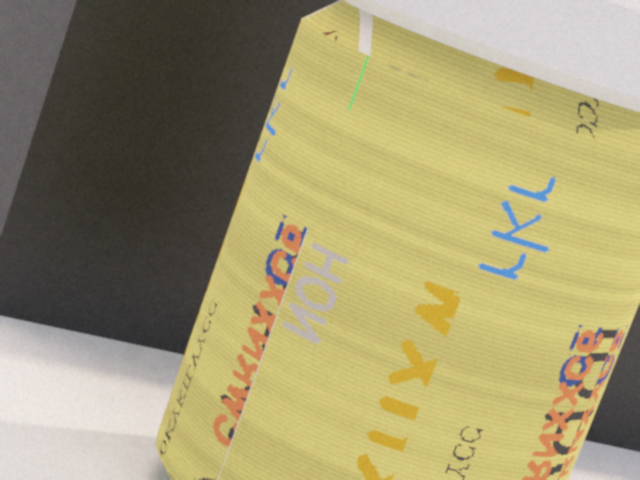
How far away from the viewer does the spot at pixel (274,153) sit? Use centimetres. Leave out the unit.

24.6

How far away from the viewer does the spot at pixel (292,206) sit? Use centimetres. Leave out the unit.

24.0

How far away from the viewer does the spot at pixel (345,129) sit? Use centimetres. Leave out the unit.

23.4

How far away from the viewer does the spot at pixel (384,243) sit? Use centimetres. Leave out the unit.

23.1

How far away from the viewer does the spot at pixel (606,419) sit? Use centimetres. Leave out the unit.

38.3

